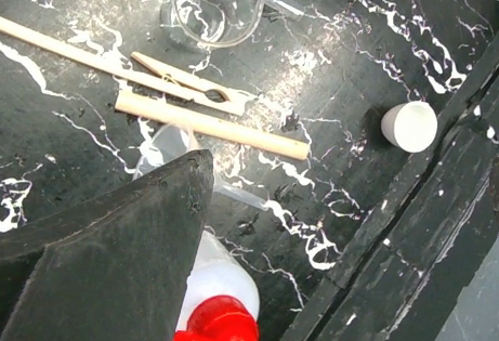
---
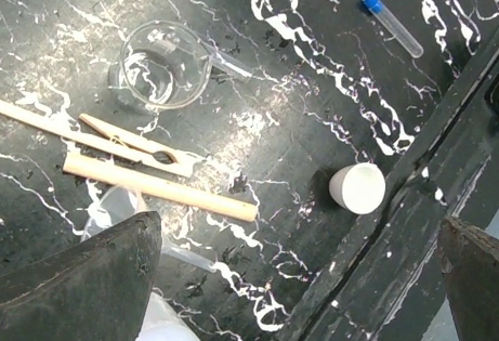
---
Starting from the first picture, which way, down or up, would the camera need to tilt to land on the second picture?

Up.

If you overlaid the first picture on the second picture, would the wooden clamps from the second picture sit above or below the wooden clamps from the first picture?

Below.

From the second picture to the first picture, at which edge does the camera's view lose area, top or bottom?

Top.

